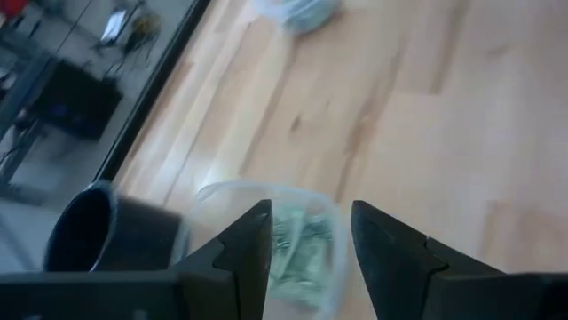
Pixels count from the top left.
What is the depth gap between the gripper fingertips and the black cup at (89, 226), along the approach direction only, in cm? Estimated 15.0 centimeters.
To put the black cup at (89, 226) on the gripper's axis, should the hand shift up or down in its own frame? Go down.
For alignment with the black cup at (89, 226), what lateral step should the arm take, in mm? Probably 209 millimeters left.
